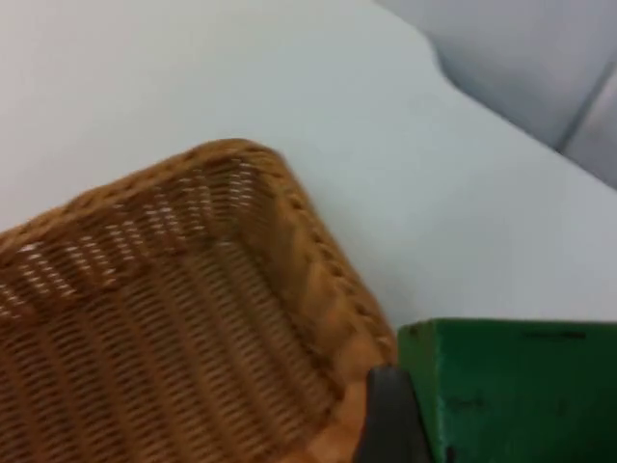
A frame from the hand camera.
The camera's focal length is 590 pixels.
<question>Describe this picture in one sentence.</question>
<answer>A brown woven basket with nothing visible in it sits on a pale flat surface, with a boxy green shape and a dark part close to the camera at the lower right.</answer>
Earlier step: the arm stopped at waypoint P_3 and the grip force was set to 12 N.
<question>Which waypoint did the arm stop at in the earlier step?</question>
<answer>Waypoint P_3</answer>
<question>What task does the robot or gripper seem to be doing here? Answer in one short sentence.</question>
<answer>It seems to be putting something into a basket or taking something out, though no item is clearly being held.</answer>
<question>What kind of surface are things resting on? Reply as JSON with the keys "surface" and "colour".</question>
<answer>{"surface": "smooth, flat surface, likely a tabletop", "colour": "white or pale grey"}</answer>
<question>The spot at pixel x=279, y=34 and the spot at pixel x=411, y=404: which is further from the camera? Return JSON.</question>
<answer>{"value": "spot at pixel x=279, y=34"}</answer>
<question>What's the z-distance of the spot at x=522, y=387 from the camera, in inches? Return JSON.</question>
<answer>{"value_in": 3.4}</answer>
